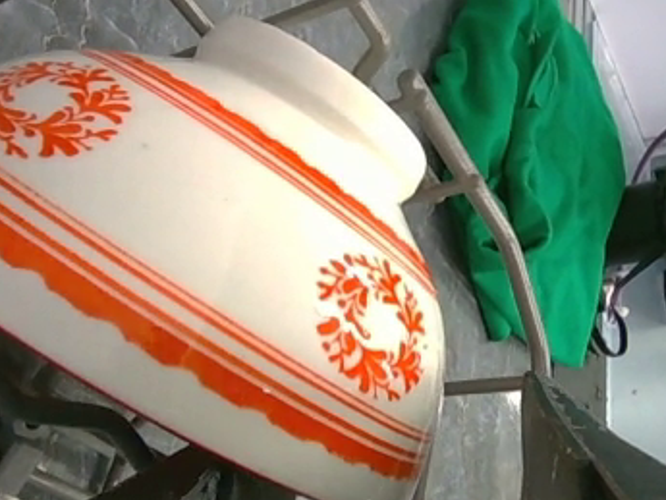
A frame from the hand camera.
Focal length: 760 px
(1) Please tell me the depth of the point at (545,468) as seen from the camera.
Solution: About 11.2 cm
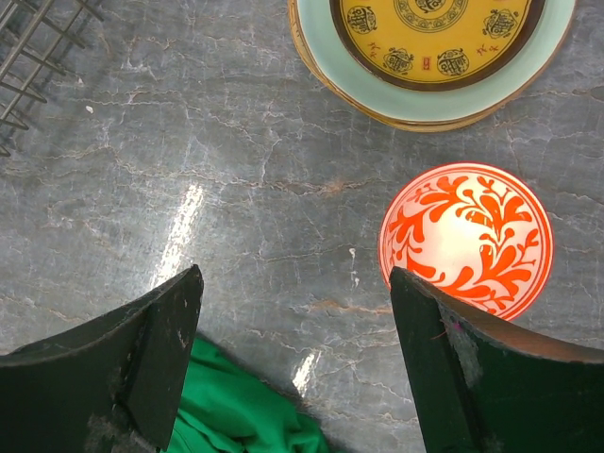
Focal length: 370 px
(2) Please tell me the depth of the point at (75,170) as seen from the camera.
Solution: About 33.3 cm
